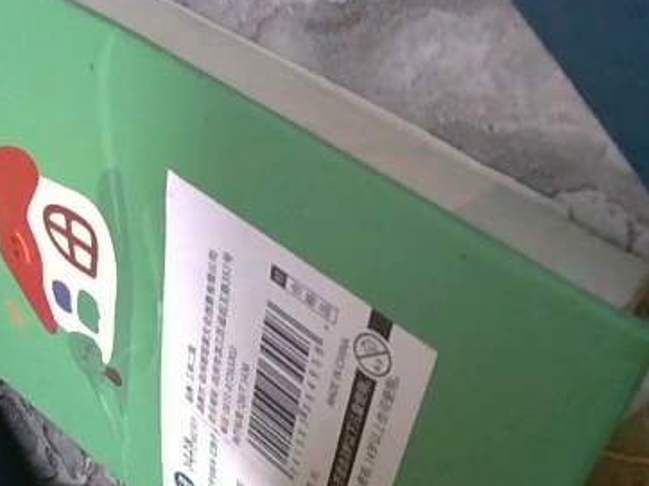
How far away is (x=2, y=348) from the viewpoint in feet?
0.50

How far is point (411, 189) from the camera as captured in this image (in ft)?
0.22

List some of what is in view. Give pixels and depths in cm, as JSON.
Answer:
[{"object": "pack", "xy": [257, 190], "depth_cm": 8.0}]

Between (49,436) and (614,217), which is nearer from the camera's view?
(614,217)

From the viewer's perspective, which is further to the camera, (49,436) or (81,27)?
(49,436)

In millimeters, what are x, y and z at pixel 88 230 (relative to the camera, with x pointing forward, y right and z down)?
(108, -35, -2)

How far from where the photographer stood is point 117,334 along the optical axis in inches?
4.54

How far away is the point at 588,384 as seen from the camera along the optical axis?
0.06 meters

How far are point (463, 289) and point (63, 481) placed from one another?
7.20 inches

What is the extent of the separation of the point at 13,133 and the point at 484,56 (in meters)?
0.08

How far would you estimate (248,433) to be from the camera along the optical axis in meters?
0.10

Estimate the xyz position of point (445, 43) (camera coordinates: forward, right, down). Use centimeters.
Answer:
(7.1, 1.2, -2.0)

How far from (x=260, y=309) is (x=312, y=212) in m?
0.02

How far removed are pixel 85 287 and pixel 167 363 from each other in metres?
0.02

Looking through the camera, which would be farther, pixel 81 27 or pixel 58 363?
pixel 58 363

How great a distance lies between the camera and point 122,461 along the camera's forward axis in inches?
5.28

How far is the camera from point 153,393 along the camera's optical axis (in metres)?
0.12

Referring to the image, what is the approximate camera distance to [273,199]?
0.08 m
